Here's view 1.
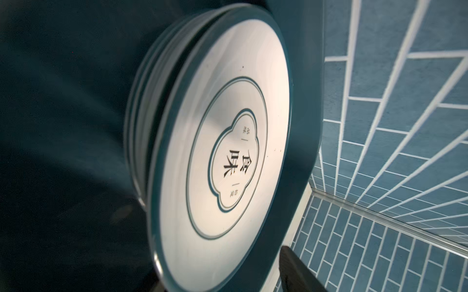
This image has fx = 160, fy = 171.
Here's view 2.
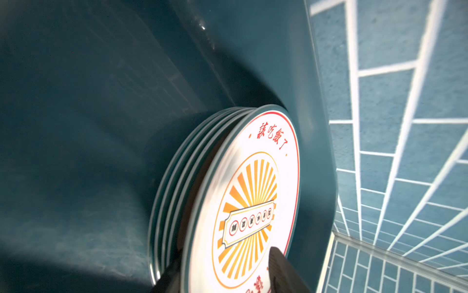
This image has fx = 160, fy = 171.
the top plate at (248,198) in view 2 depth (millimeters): 141
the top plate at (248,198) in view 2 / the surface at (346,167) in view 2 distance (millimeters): 237
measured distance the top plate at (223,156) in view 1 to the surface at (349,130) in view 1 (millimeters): 287
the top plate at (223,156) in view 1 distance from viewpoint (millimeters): 114
